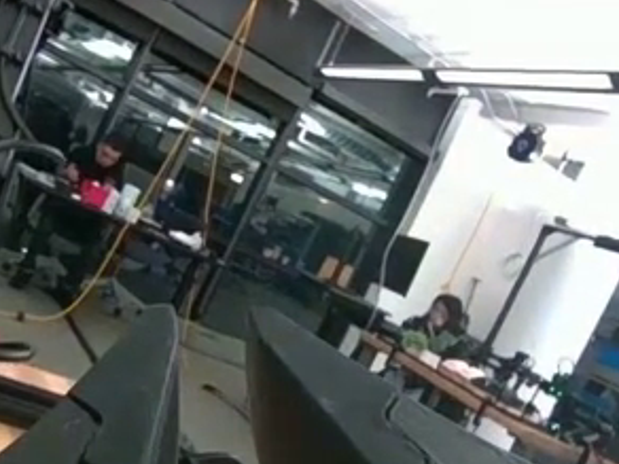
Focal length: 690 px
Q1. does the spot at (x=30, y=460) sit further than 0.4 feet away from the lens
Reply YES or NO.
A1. NO.

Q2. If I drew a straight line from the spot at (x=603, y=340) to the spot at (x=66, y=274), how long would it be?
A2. Close to 11.2 feet.

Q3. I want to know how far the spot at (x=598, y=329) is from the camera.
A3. The depth is 15.3 feet.

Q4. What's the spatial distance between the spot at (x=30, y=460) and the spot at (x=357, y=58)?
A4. 18.2 feet or so.

